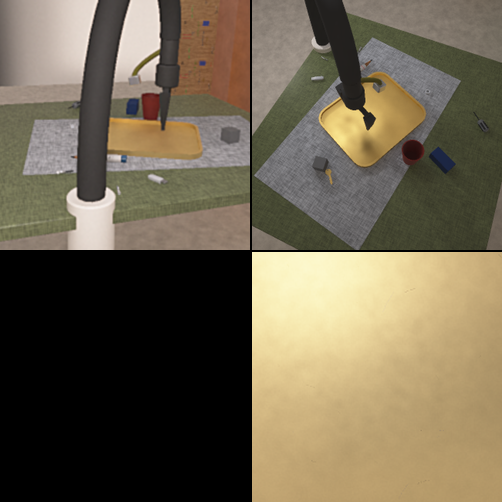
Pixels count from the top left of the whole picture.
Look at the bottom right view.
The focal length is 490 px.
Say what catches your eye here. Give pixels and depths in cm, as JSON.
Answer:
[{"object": "tray", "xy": [459, 372], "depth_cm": 14.9}]

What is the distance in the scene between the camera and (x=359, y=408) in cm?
15.7

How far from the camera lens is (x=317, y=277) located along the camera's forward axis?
149 millimetres

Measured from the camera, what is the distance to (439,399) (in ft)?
0.499

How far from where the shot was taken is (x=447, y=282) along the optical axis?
0.143m

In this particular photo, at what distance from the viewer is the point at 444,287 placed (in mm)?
143

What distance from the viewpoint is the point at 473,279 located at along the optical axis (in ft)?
0.463

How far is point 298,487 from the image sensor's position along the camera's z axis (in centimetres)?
16.7

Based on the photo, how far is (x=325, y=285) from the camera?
149 mm
